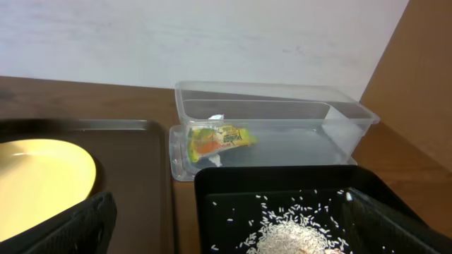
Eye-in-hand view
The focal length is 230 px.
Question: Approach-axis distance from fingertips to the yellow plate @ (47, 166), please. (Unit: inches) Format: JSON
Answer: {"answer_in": 7.4}

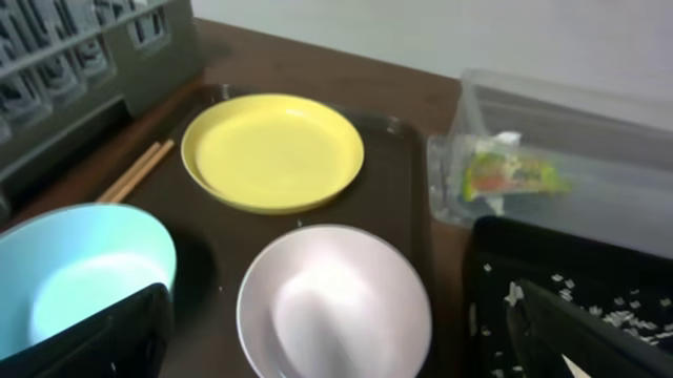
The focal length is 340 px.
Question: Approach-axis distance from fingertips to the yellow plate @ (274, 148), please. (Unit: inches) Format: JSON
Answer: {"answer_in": 11.3}

